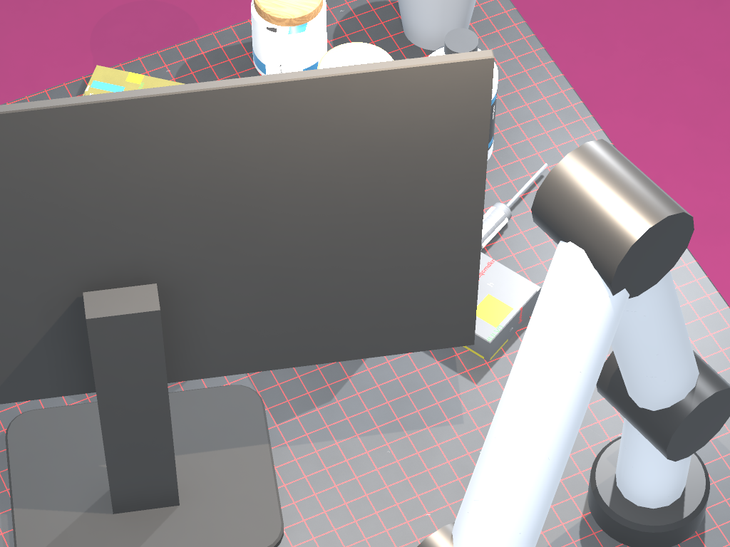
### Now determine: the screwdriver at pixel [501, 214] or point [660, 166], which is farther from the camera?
point [660, 166]

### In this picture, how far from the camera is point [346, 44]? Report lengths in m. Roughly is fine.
2.2 meters

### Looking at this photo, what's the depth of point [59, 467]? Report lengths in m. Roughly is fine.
2.1 meters

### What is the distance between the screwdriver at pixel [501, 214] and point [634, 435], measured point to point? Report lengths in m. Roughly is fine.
0.3 meters

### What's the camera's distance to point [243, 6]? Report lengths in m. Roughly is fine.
3.4 meters

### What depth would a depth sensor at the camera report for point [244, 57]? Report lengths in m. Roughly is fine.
2.4 meters

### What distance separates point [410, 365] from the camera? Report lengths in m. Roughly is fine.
2.1 meters

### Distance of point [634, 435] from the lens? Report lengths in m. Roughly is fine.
1.9 meters

